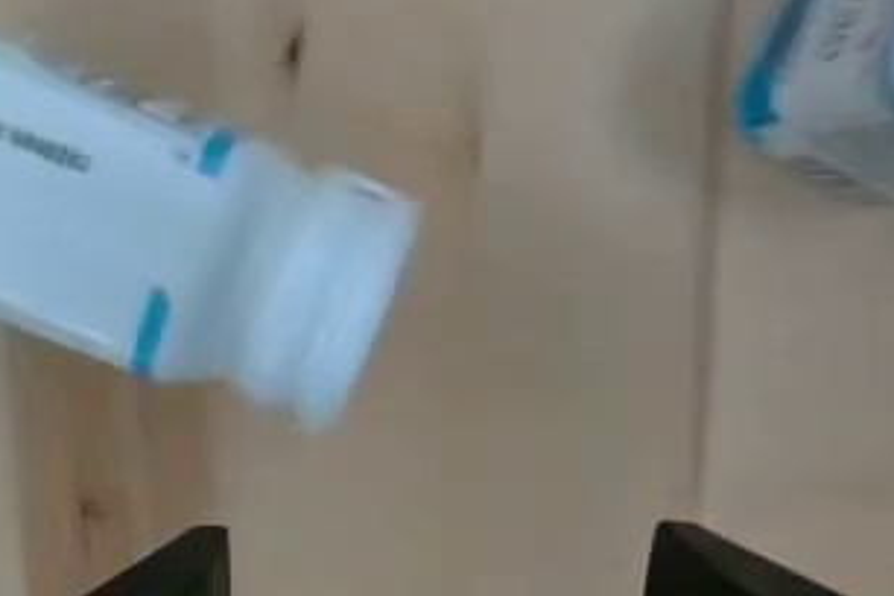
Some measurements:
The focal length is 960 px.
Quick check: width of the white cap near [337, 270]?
0.7 in
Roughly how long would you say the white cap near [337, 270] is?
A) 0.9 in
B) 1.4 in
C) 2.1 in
B
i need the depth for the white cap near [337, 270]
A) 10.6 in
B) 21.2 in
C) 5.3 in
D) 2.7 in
C
